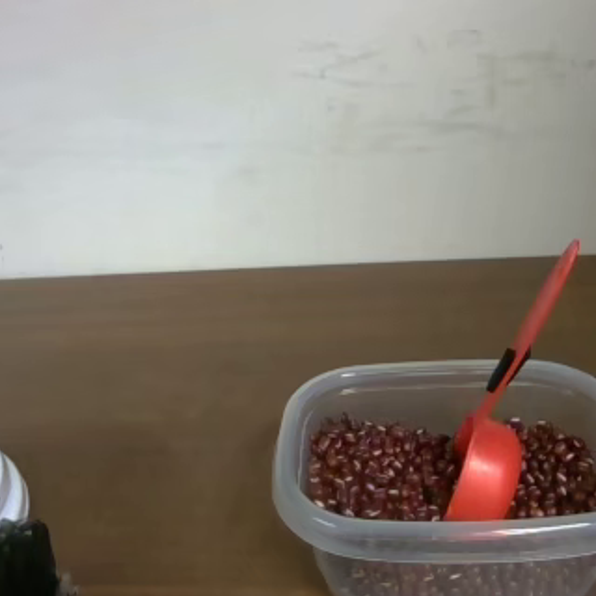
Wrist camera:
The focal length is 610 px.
Prompt: Estimate how far the scoop at 488,440 sits to the left or right of the gripper tips.
Response: Estimate: 0.060 metres right.

Prompt: How far ahead along the tool axis is the scoop at 488,440 from the TCP?
Response: Estimated 0.155 metres.

